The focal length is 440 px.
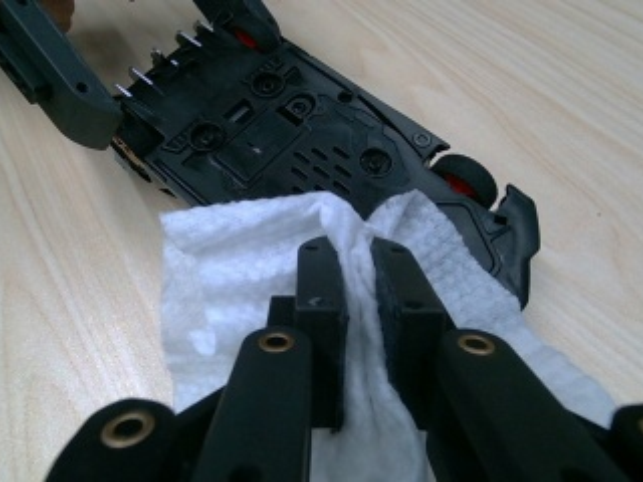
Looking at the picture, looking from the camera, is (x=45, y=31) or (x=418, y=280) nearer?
(x=418, y=280)

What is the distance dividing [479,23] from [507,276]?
0.574 feet

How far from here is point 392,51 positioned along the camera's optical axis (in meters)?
0.21

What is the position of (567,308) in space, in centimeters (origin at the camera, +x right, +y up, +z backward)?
(7.6, -2.1, -13.7)

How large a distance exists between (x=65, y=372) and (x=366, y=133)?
0.12m

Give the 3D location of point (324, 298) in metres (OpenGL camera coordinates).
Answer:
(0.000, -0.010, -0.073)

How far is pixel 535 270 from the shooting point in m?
0.14

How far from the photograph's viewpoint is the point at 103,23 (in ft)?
0.78

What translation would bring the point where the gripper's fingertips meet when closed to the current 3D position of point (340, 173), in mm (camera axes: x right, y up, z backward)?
(0, 25, -5)

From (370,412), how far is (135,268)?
0.11 m

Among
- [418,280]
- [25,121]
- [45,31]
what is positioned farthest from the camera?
[25,121]

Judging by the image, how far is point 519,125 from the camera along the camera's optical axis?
18.1 cm

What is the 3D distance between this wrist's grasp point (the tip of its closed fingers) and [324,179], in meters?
0.02

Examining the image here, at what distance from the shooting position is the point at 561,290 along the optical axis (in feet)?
0.46

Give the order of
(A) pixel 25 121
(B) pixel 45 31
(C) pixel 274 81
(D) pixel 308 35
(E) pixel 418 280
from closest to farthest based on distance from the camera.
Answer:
1. (E) pixel 418 280
2. (B) pixel 45 31
3. (C) pixel 274 81
4. (A) pixel 25 121
5. (D) pixel 308 35

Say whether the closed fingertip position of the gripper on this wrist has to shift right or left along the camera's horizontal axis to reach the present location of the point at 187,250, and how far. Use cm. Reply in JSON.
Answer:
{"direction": "left", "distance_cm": 3.3}

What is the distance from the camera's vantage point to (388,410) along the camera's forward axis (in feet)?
0.25

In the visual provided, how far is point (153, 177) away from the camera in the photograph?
139 mm

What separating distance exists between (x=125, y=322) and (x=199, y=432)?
9.1 cm

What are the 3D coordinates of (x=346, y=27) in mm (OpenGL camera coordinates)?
(13, 111, -226)

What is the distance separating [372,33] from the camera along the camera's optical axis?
0.22 m

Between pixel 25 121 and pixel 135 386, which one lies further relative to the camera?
pixel 25 121

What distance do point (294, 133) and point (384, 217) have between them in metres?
0.05

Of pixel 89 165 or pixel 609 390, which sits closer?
pixel 609 390

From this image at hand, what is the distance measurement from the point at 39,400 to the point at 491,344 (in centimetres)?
12.9

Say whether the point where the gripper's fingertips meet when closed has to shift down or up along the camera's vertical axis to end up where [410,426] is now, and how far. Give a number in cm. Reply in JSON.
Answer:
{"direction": "down", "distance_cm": 2.5}

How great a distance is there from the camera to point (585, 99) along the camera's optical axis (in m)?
0.19
